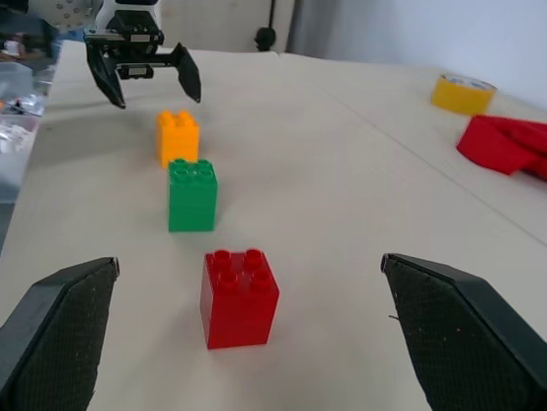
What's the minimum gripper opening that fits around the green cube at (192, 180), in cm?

3.1 cm

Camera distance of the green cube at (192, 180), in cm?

25.8 cm

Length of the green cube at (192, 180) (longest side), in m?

0.047 m

